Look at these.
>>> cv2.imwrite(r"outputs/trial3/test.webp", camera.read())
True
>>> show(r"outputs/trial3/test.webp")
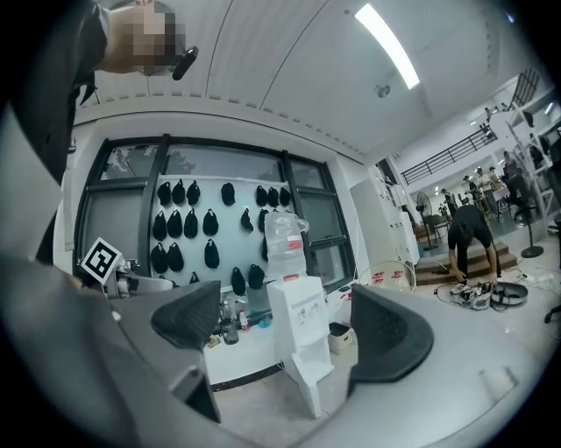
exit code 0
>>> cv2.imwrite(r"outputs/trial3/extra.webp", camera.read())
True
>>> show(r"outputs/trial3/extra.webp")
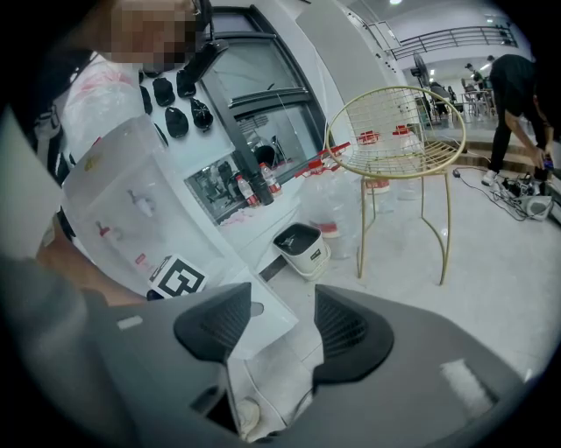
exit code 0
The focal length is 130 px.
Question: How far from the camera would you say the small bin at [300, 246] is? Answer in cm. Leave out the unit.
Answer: 70

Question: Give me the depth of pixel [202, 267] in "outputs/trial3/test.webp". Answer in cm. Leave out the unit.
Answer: 110

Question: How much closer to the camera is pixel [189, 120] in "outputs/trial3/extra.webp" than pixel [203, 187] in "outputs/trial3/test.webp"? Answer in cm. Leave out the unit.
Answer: 64

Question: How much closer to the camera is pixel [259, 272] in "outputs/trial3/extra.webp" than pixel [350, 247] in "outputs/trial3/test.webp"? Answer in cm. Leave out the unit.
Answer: 128

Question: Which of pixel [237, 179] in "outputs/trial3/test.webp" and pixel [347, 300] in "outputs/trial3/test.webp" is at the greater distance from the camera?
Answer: pixel [237, 179] in "outputs/trial3/test.webp"

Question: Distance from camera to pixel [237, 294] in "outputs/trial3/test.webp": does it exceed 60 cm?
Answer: Yep

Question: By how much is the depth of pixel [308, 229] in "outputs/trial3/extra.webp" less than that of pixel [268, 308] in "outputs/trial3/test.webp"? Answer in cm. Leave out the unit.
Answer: 59

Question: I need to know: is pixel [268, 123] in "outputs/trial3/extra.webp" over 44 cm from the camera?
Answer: Yep

